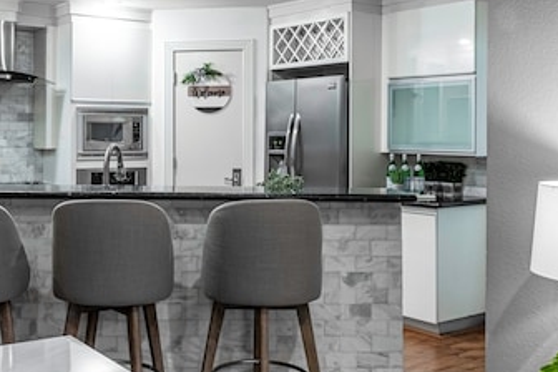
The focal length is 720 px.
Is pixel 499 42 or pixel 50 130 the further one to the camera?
pixel 50 130

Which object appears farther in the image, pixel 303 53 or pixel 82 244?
pixel 303 53

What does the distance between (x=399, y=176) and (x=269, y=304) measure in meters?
2.86

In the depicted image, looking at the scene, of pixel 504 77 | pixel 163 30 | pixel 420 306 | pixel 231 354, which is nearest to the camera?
pixel 504 77

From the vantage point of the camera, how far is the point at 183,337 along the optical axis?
11.1 feet

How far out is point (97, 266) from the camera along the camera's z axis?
2775 mm

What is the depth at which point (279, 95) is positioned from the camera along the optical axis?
5.95 meters

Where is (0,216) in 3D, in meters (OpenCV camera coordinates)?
(-1.08, 0.12, 2.72)

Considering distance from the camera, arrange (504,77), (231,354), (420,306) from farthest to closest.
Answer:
(420,306) > (231,354) > (504,77)

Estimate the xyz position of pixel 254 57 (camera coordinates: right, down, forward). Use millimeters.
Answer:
(-208, -1104, 6172)

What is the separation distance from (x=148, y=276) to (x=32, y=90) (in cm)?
379

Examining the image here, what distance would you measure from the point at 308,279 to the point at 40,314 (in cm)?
124

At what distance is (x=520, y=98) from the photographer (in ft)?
8.58

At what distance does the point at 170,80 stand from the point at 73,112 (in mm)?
897

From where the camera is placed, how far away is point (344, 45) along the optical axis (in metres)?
5.56

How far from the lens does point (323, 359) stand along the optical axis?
3.51 metres

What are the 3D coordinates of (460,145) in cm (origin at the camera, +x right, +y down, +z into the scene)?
(123, -29, 517)

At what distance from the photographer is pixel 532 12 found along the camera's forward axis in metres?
2.57

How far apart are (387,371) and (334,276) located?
0.52m

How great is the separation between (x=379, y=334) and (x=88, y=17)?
3.65 meters

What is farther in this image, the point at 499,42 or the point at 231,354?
the point at 231,354

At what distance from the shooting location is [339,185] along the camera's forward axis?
5690 mm

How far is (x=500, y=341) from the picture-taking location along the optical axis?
2.71 m
